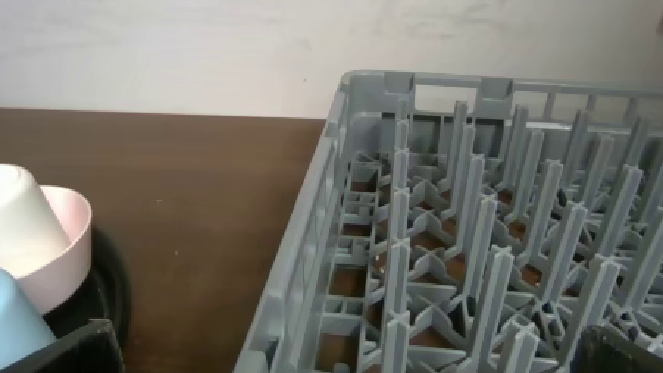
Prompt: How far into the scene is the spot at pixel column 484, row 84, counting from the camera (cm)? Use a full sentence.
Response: From the viewpoint of this photo, the spot at pixel column 484, row 84 is 45.2 cm away.

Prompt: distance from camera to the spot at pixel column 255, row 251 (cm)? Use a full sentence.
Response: The depth of the spot at pixel column 255, row 251 is 39.3 cm.

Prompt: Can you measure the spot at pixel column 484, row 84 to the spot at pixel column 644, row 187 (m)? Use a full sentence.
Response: The distance separating the spot at pixel column 484, row 84 and the spot at pixel column 644, row 187 is roughly 0.179 m.

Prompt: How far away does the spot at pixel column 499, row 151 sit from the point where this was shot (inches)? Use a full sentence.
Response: The distance between the lens and the spot at pixel column 499, row 151 is 18.6 in.

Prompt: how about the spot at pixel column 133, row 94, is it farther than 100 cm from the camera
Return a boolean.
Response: False

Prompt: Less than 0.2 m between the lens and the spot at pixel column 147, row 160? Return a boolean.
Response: False

